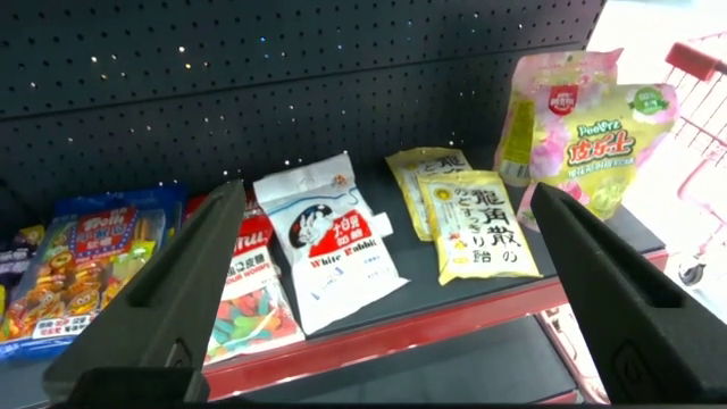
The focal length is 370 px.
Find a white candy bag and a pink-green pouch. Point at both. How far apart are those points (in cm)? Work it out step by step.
White candy bag: pixel (329, 238), depth ≈ 48.3 cm
Pink-green pouch: pixel (579, 125), depth ≈ 45.4 cm
Difference in the image plane ≈ 33.9 cm
Depth difference = 48.3 - 45.4 = 2.9 cm
Distance = √(difference in the image plane² + depth difference²) = √(33.9² + 2.9²) = 34.0 cm
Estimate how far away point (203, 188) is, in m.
0.594
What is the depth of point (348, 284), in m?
0.454
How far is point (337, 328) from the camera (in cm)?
44.0
